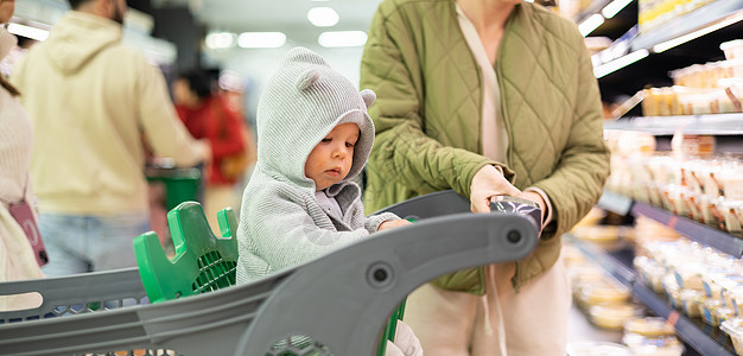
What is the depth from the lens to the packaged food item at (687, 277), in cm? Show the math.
Opposite edges: (674, 274), (702, 274)
Physical size parallel to the image plane ≈ 10.6 cm
Apparent size = 702 - 674 = 28 px
Focal length ≈ 740 px
Distance = focal length × physical size / apparent size = 740 × 10.6 / 28 = 280.1 cm
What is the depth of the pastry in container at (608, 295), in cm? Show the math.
Opposite edges: (580, 295), (629, 292)
Physical size parallel to the image plane ≈ 27.2 cm
Apparent size = √((629 - 580)² + (295 - 292)²) = 49 px
Distance = focal length × physical size / apparent size = 740 × 27.2 / 49 = 410.8 cm
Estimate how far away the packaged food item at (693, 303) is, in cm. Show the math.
Opposite edges: (692, 289), (692, 317)
Physical size parallel to the image plane ≈ 10.0 cm
Apparent size = 317 - 289 = 28 px
Distance = focal length × physical size / apparent size = 740 × 10.0 / 28 = 264.3 cm
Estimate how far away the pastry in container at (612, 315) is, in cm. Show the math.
Opposite edges: (588, 314), (642, 313)
Physical size parallel to the image plane ≈ 27.5 cm
Apparent size = √((642 - 588)² + (314 - 313)²) = 54 px
Distance = focal length × physical size / apparent size = 740 × 27.5 / 54 = 376.9 cm
